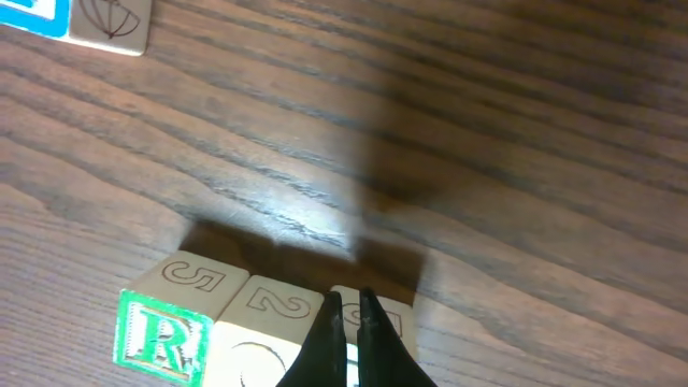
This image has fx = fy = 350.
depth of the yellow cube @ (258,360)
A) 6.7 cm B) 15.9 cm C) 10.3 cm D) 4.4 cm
C
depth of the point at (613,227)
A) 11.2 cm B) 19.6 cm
A
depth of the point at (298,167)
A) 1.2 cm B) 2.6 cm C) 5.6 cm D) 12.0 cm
D
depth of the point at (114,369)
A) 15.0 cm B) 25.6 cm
A
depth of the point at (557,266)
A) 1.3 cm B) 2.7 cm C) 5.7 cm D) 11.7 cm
D
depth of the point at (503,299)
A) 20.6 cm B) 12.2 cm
B
